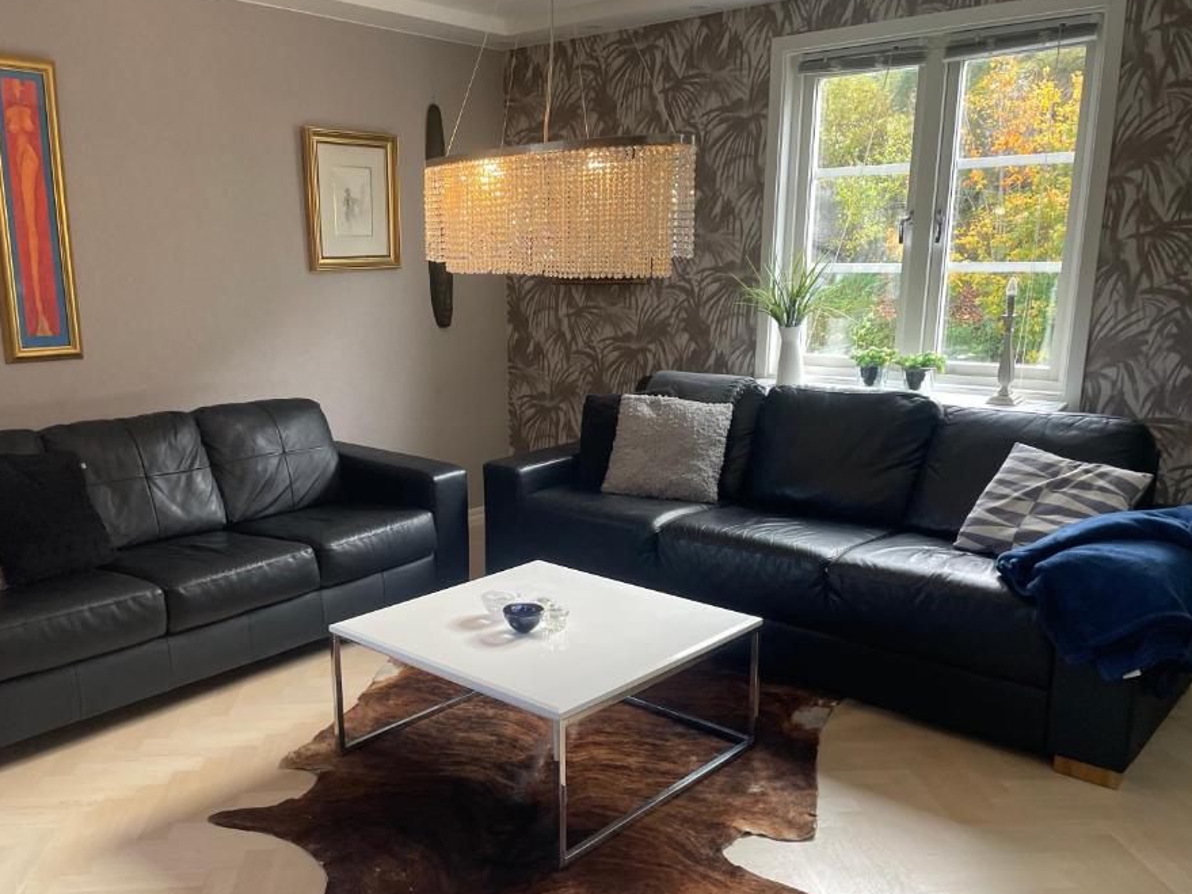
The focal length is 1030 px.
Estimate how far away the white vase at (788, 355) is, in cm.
439.8
